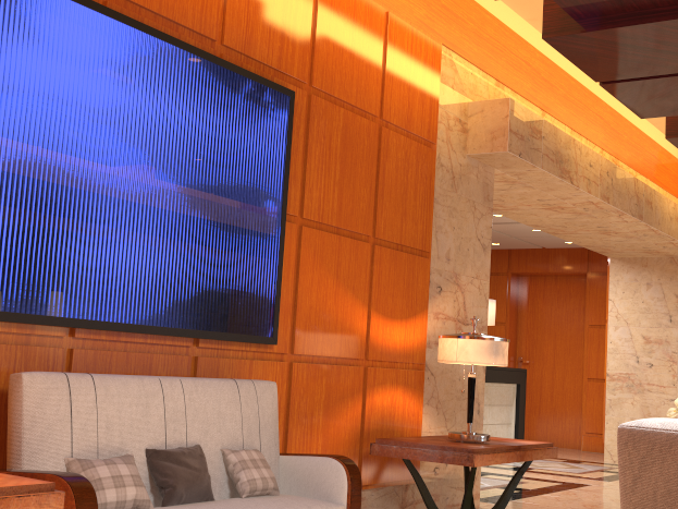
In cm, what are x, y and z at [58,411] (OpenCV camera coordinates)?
(-112, 62, 388)

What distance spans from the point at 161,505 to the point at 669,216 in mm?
8316

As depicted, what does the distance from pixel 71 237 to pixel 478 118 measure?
13.5ft

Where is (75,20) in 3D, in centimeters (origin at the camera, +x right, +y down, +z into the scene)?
(-115, -103, 426)

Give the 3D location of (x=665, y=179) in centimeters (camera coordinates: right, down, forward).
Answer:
(410, -94, 1198)

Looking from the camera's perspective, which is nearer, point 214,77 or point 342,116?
point 214,77

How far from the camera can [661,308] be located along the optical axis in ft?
41.3

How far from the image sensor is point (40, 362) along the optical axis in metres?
4.15

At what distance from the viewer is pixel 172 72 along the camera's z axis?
4.75m

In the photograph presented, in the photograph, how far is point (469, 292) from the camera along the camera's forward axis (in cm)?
755

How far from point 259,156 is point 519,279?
35.7 ft

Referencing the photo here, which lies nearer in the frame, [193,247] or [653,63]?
[193,247]

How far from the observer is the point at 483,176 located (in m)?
7.78

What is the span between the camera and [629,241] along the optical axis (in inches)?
452

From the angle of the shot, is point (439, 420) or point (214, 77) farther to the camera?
point (439, 420)

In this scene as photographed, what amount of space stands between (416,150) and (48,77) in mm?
3202

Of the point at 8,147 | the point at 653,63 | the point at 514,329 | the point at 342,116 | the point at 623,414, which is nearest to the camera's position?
the point at 8,147

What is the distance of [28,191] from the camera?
405cm

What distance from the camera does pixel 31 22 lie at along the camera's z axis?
4.07 metres

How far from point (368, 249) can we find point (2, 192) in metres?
2.80

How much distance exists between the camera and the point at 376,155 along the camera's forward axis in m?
6.36

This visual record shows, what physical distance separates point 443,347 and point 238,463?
6.47 ft

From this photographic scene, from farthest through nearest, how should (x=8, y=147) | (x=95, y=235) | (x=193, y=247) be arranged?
1. (x=193, y=247)
2. (x=95, y=235)
3. (x=8, y=147)
